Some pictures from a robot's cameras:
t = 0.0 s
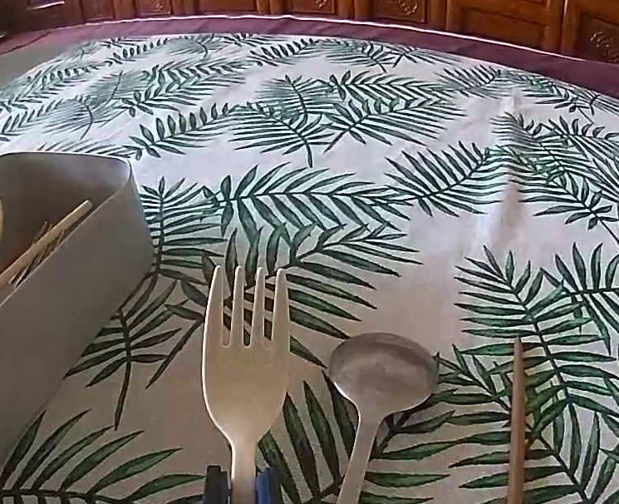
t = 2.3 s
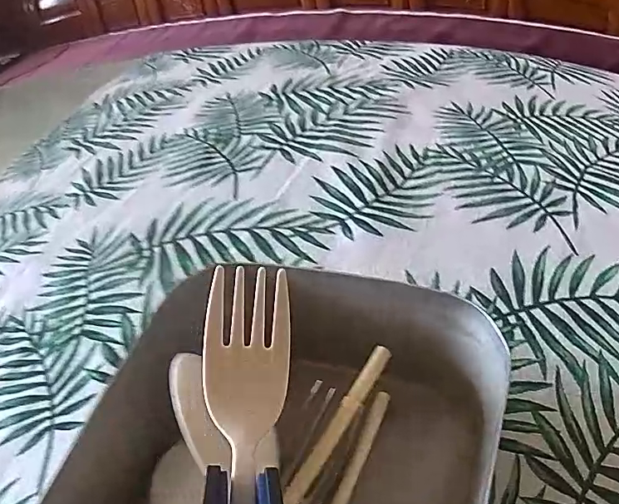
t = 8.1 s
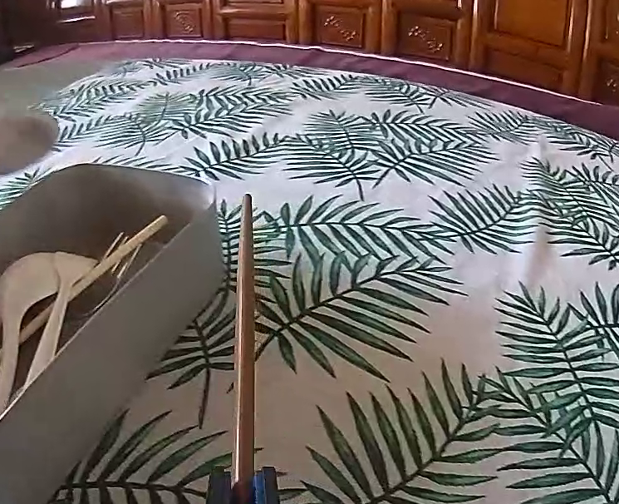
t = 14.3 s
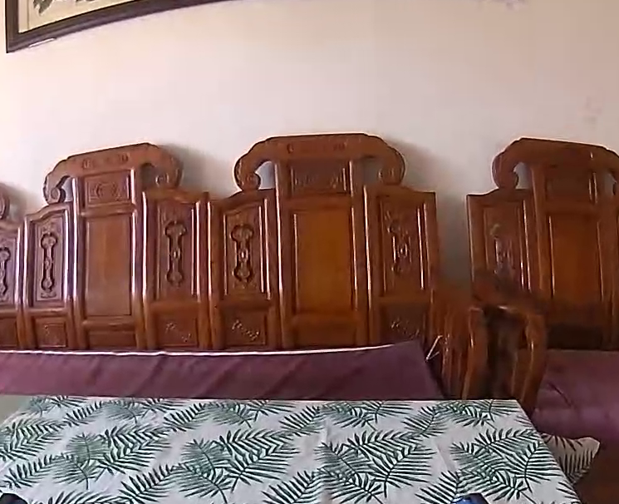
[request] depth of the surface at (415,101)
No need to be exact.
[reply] About 1.57 m.
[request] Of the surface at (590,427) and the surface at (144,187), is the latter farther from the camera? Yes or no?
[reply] Yes.
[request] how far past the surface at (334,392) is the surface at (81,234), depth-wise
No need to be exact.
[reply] About 0.45 m.
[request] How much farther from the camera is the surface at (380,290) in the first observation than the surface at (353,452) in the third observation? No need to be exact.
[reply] 0.04 m.
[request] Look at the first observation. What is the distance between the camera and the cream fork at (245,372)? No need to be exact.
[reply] About 0.14 m.
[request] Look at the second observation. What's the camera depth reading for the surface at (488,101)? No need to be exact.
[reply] About 0.40 m.
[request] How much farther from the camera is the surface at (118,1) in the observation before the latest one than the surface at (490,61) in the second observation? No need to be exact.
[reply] 1.01 m.
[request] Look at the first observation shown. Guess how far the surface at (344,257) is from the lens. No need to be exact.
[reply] About 0.26 m.
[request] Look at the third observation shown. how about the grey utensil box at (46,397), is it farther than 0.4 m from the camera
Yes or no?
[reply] No.
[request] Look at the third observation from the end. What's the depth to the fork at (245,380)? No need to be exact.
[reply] About 0.14 m.
